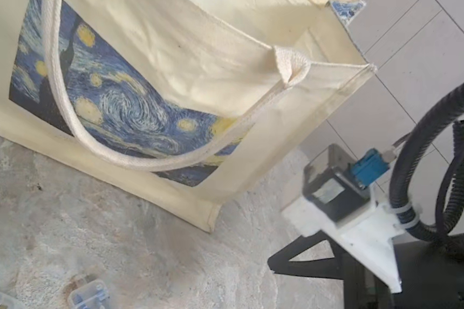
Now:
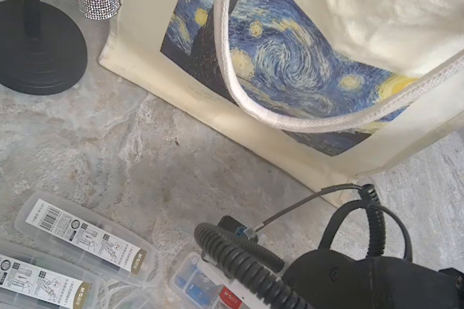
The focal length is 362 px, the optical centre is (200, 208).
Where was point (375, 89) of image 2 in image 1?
[209, 130]
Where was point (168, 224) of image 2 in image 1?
[34, 272]
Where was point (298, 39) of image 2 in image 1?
[134, 89]
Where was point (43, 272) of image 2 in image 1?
out of view
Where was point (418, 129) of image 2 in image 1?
[256, 158]
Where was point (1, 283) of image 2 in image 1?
out of view
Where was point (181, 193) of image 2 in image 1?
[45, 239]
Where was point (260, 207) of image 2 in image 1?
[132, 241]
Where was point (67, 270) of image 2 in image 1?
out of view
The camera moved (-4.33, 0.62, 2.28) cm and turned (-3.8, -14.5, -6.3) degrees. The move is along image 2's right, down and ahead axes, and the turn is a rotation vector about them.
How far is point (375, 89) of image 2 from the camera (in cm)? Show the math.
In image 1: (209, 130)
Lens distortion: small, but non-square pixels can throw off triangulation
Depth ≈ 29.7 cm
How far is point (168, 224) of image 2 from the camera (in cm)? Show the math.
In image 1: (34, 272)
Lens distortion: small, but non-square pixels can throw off triangulation
Depth ≈ 38.2 cm
